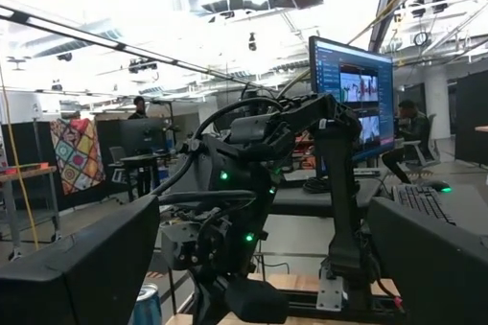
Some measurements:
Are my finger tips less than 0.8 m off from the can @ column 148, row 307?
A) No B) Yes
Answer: B
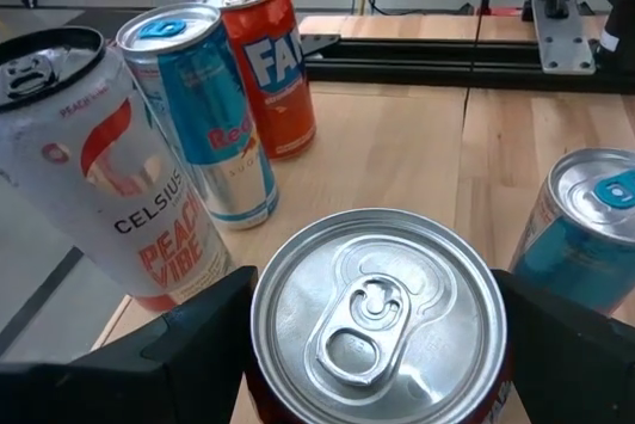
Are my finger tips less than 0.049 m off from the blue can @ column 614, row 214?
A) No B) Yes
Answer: A
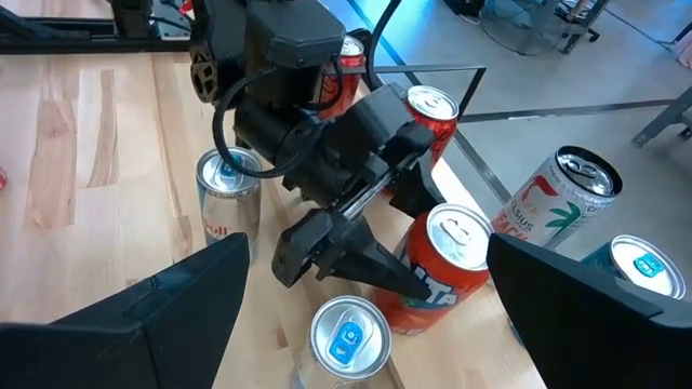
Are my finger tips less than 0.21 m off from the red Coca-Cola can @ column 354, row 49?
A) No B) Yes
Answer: A
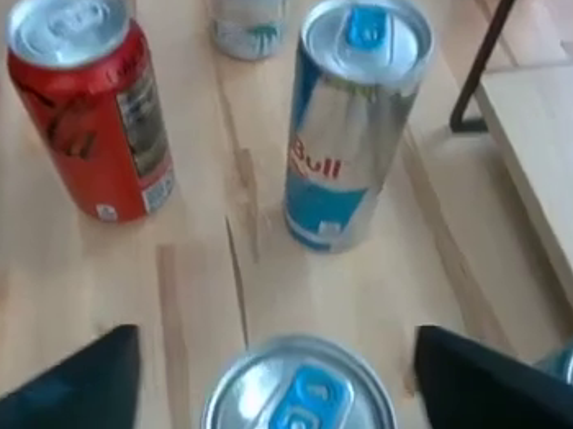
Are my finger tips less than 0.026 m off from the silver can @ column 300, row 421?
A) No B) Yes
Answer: A
